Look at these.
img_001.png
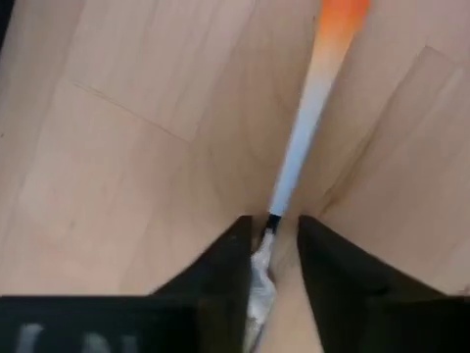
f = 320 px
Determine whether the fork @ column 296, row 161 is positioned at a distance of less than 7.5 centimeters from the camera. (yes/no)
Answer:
No.
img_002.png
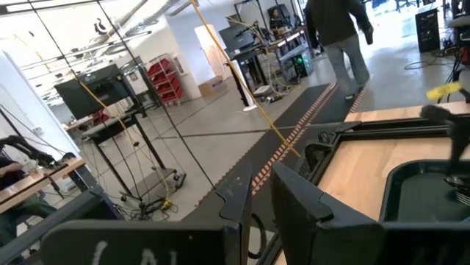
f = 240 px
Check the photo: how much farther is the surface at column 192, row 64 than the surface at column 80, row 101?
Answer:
~365.3 centimeters.
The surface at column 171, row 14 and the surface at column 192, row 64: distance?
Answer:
~118.2 centimeters.
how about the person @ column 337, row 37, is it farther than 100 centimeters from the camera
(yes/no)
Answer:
Yes.
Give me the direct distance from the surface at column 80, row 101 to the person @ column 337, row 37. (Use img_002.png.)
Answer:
~261.6 centimeters.
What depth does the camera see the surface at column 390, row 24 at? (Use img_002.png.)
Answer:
~485.7 centimeters.
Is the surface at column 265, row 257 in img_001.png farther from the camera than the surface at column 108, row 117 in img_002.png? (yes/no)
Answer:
No.
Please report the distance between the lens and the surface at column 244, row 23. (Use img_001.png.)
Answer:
~9.0 centimeters.
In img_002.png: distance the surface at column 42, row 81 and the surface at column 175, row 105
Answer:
~285.7 centimeters.
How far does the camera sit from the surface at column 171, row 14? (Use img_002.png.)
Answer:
~531.1 centimeters.
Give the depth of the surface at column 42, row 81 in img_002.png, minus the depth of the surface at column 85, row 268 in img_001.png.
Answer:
354.8 centimeters.
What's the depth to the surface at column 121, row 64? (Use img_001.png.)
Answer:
~9.8 centimeters.
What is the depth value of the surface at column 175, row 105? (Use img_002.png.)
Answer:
~613.2 centimeters.
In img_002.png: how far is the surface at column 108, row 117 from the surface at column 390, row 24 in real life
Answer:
~553.1 centimeters.
